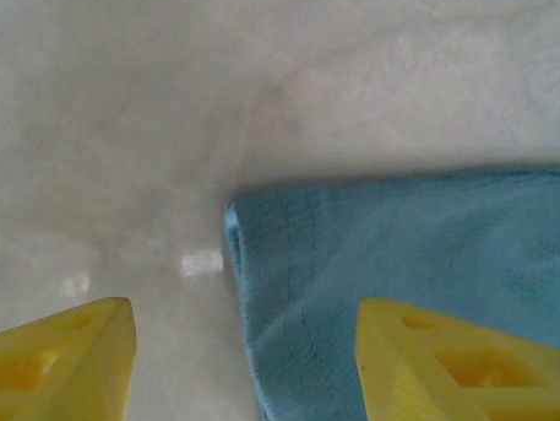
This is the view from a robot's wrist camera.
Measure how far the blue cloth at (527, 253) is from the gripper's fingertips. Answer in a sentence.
The blue cloth sits 9.4 centimetres from the gripper's fingertips.

